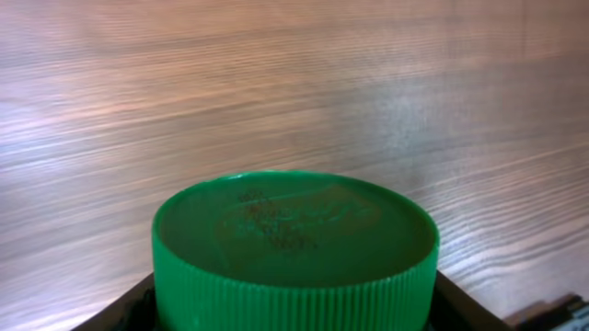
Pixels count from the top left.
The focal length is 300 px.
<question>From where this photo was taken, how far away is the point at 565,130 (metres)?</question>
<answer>0.378 m from the camera.</answer>
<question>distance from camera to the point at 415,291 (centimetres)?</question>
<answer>Approximately 6.2 cm.</answer>
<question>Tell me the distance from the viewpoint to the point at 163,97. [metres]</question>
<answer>0.233 m.</answer>
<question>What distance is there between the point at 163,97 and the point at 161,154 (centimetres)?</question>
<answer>It's about 4.5 cm.</answer>
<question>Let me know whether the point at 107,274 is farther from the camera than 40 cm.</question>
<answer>No.</answer>
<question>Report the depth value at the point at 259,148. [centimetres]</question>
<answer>Looks like 26.1 cm.</answer>
